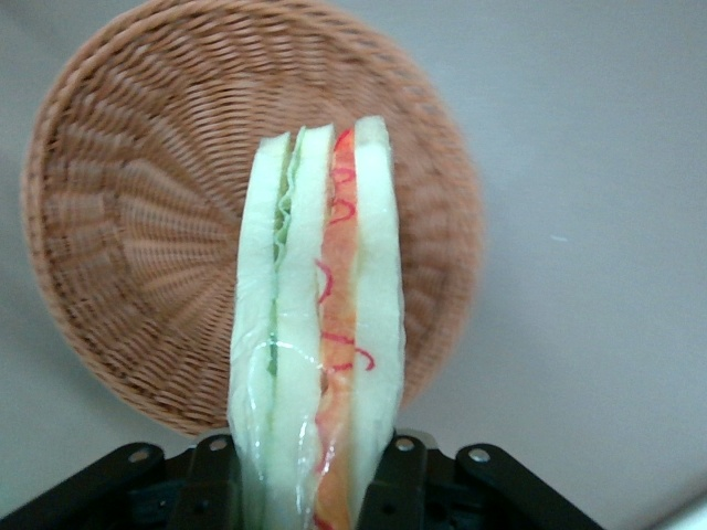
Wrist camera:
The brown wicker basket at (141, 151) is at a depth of 304 mm.
